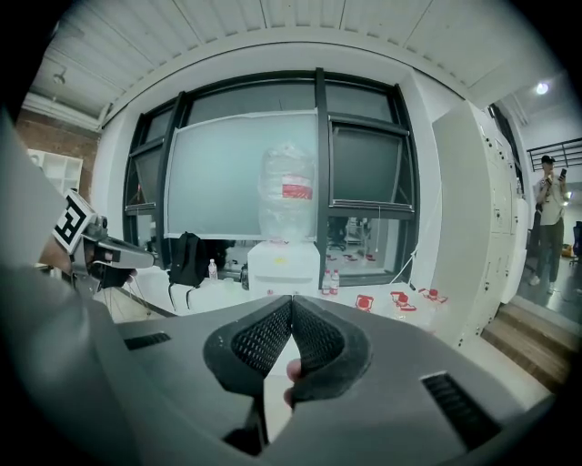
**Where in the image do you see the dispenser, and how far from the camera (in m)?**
x=282, y=269, 0.548 m

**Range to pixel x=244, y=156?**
Around 1.162 m.

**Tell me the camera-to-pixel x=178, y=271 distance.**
Around 1.012 m.

